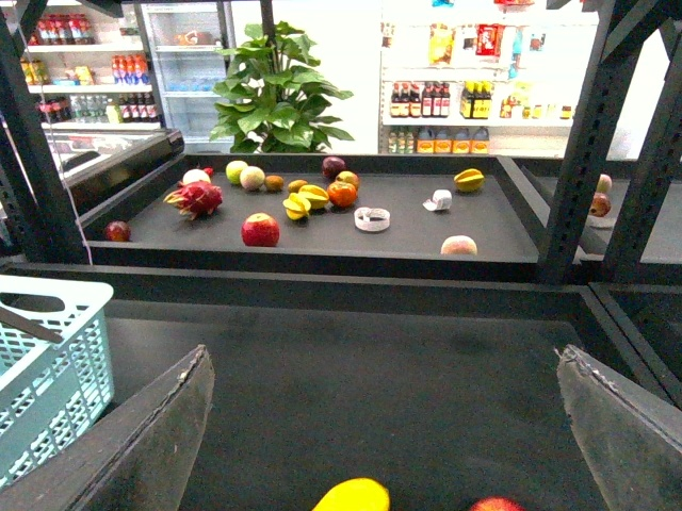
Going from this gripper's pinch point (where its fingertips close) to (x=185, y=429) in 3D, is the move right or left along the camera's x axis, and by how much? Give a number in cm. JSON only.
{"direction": "left", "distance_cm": 3.9}

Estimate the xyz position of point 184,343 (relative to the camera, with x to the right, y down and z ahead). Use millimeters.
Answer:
(-287, 152, 773)

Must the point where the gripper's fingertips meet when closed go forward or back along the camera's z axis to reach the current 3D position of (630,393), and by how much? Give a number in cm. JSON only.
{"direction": "back", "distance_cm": 2.1}

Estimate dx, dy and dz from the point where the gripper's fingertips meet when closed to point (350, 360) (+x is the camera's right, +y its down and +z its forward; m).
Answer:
(0.006, 0.149, 0.626)

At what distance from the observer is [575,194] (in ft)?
2.371

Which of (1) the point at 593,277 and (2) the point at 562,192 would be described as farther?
(1) the point at 593,277

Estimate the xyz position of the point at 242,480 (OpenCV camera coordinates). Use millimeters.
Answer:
(-129, 286, 547)

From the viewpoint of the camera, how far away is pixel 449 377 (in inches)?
27.11

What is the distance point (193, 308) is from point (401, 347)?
42.6 centimetres

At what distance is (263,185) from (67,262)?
2.195ft

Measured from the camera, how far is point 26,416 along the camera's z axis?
0.461m

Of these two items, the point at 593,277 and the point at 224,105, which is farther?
the point at 224,105

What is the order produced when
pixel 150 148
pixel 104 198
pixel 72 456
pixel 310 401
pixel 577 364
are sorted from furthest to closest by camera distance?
1. pixel 150 148
2. pixel 104 198
3. pixel 310 401
4. pixel 577 364
5. pixel 72 456

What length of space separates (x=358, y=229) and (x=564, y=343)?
0.600 m

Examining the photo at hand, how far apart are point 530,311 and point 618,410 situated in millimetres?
790

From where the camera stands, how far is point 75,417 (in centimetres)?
56.3

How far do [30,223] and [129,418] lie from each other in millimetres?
1035

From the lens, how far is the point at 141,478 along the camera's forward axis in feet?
0.233

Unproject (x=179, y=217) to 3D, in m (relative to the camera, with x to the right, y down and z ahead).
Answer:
(-0.484, -0.128, 1.261)

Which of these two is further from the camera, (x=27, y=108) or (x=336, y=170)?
(x=336, y=170)

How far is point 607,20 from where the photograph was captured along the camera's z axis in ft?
1.910

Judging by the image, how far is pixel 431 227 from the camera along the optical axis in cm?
117.2

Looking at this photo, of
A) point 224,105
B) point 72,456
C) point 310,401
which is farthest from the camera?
point 224,105

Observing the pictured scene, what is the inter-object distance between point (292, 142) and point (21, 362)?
203.3 centimetres

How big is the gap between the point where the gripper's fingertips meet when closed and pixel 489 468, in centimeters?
54.9

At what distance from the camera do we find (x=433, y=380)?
0.685m

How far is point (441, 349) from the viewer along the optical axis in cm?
74.3
